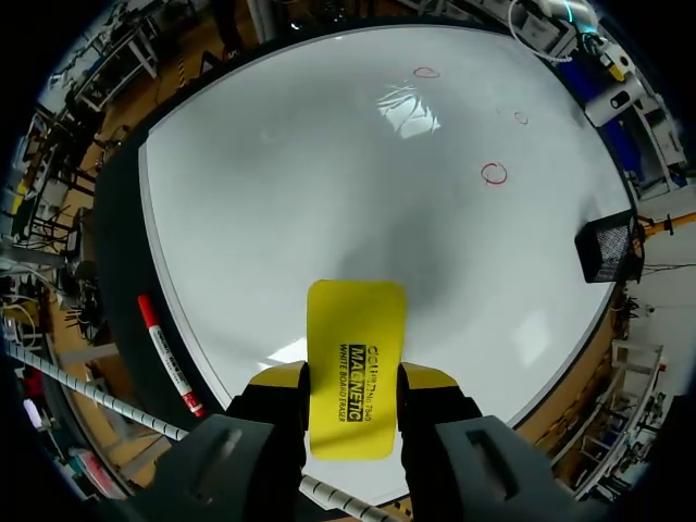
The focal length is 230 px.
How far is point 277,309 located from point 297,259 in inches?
1.74

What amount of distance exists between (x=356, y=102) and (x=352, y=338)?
0.230 m

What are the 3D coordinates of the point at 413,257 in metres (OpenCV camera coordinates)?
(0.050, -0.008, 0.186)

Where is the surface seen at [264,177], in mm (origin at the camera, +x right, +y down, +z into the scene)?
(-81, -81, 188)

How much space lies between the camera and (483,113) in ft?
0.677

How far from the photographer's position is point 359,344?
9.8 centimetres

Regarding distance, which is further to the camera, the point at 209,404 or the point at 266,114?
the point at 266,114

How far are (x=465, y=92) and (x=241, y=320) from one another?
0.367 m

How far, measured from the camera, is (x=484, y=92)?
211 mm

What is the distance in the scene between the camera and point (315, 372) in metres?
0.097

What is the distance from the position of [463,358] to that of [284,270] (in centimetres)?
17.7

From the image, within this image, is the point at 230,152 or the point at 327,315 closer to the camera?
the point at 327,315

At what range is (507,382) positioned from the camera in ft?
0.590

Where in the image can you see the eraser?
[353, 364]

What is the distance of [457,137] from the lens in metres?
0.200

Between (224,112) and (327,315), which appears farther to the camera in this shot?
(224,112)

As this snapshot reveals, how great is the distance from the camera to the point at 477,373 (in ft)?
0.590

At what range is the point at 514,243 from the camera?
192mm
